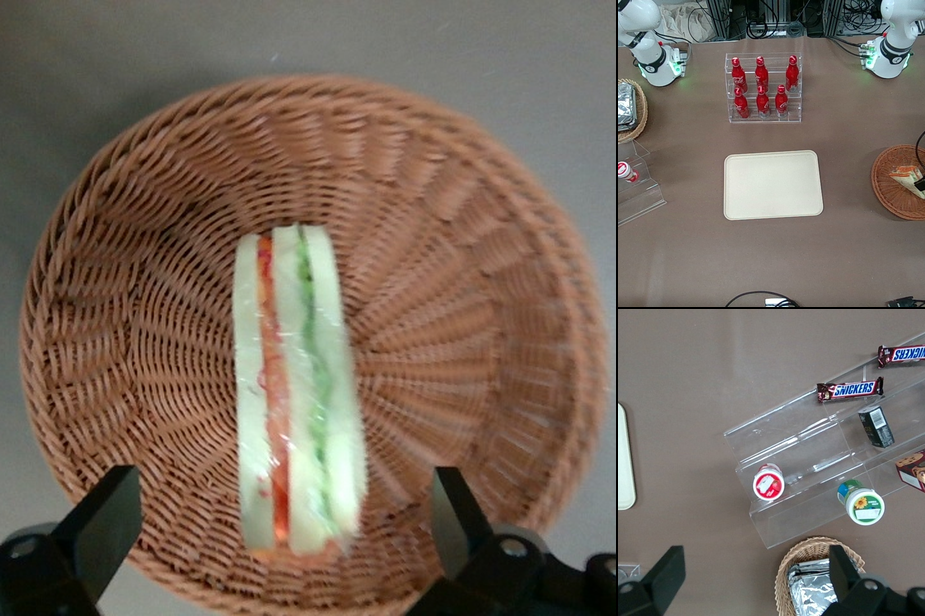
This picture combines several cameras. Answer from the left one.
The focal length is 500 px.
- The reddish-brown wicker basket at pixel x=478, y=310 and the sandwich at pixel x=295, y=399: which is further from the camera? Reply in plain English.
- Between the reddish-brown wicker basket at pixel x=478, y=310 and the sandwich at pixel x=295, y=399, the object deeper in the scene is the reddish-brown wicker basket.
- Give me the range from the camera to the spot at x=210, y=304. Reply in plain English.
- The scene depth at the spot at x=210, y=304 is 11.3 inches.
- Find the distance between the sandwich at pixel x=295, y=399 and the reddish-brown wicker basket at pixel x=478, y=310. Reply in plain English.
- The Euclidean distance from the sandwich at pixel x=295, y=399 to the reddish-brown wicker basket at pixel x=478, y=310 measures 4.9 inches.
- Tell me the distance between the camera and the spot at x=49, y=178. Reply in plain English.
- Looking through the camera, the spot at x=49, y=178 is about 11.6 inches away.
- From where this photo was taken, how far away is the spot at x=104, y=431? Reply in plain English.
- The distance between the lens and the spot at x=104, y=431 is 11.6 inches.
